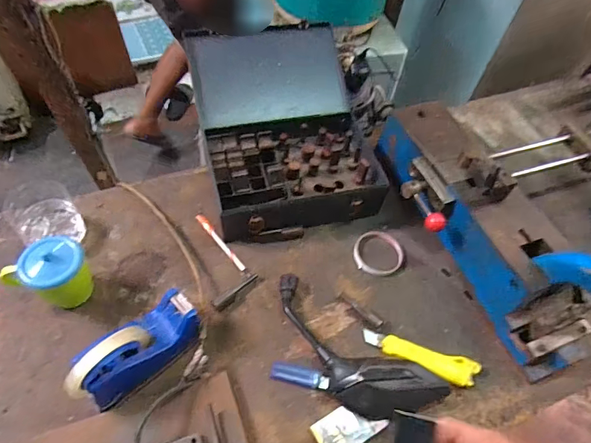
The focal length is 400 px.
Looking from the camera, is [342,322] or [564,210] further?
[564,210]

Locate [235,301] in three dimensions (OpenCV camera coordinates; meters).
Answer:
(-0.092, 0.123, 0.615)

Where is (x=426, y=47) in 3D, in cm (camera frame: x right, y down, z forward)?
(41.6, -55.1, 127.6)

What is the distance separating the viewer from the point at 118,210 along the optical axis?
2.249 feet

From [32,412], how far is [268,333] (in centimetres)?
31.5

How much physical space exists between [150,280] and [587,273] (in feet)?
1.986

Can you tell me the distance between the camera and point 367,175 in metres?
0.737

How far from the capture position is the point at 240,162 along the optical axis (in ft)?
2.338

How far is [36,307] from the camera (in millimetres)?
577

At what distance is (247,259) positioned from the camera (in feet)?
2.153

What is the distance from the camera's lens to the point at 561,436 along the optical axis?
1073 millimetres

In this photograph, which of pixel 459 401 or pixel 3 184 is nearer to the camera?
pixel 459 401

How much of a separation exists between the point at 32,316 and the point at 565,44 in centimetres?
141.0

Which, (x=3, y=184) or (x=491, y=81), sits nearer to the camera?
(x=491, y=81)

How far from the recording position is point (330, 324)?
2.009ft

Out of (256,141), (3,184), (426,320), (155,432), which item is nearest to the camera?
(155,432)

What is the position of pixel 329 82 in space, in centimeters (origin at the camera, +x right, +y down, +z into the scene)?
(6.7, -27.6, 79.9)

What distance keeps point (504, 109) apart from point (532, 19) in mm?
290

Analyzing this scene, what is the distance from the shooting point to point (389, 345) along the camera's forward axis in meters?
0.588

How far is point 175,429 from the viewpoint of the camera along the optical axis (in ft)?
1.581

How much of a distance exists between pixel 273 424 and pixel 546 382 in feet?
1.327

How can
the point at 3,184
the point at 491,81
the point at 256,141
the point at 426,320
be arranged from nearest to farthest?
the point at 426,320, the point at 256,141, the point at 491,81, the point at 3,184

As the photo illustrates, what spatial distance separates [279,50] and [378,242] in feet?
1.367
